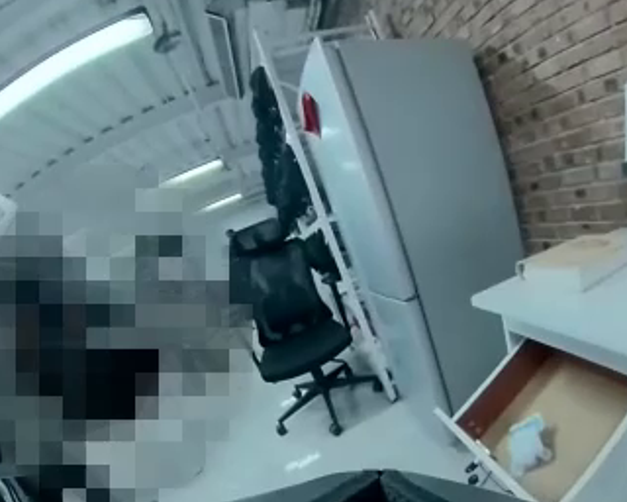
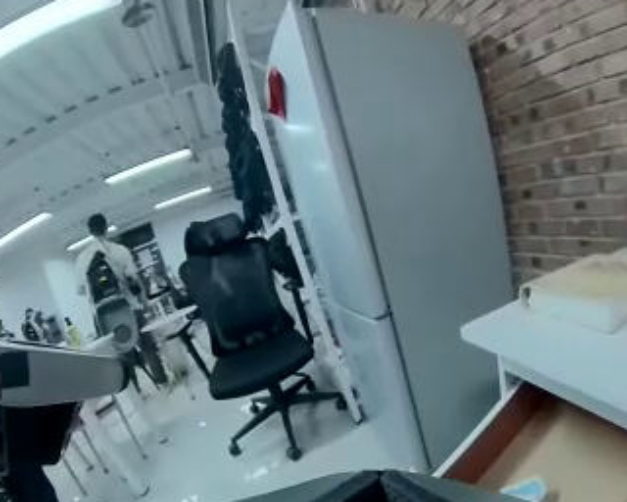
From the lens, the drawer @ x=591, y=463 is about 24.9 cm away.
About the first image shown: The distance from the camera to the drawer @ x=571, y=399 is 38.9 cm.
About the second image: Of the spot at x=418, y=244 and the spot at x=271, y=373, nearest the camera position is the spot at x=418, y=244.
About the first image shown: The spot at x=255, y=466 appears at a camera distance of 138.4 cm.
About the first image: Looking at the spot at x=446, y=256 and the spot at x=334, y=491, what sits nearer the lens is the spot at x=334, y=491.
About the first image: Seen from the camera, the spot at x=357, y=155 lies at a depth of 87.3 cm.
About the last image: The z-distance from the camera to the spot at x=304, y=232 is 122.6 cm.
